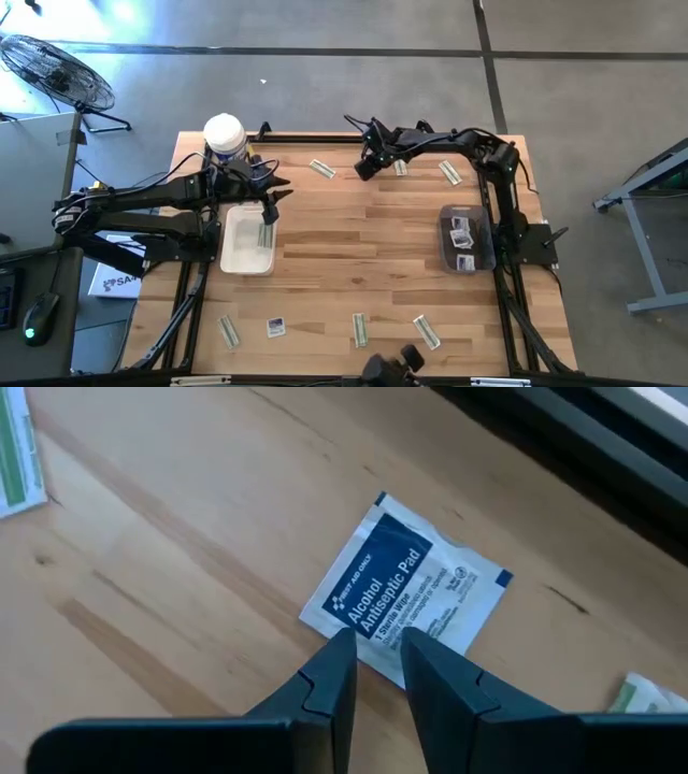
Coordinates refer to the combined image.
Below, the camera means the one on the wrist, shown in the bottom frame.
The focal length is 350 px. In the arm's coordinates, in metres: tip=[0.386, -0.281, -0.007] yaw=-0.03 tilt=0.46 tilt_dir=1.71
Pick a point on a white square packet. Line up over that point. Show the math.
White square packet: pixel (403, 592)
Where the gripper would land: (385, 640)
Gap right in the image: about 0.006 m
Gap up in the image: about 0.015 m
Image right, in the arm's axes = (cos(yaw), sin(yaw)) = (cos(-0.03), sin(-0.03)) = (1.000, -0.030)
Image up, in the arm's axes = (-sin(yaw), cos(yaw)) = (0.030, 1.000)
Move = gap right * image right + gap up * image up = 0.006 * (1.000, -0.030) + 0.015 * (0.030, 1.000) = (0.006, 0.015) m
New position = tip + move = (0.386, -0.281) + (0.006, 0.015) = (0.392, -0.266) m
Length of the move = sqrt(0.006^2 + 0.015^2) = 0.016 m
Lined up to begin with (within 0.02 m)? 0.016 < 0.02, so yes
